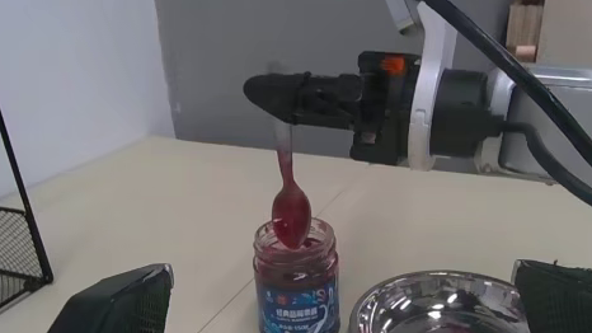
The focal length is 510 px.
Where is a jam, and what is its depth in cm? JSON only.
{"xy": [296, 280], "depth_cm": 31.8}
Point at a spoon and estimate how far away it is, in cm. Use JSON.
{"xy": [291, 206], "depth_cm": 30.8}
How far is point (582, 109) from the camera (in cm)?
22.8
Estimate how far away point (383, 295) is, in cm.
36.3
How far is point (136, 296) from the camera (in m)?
0.083
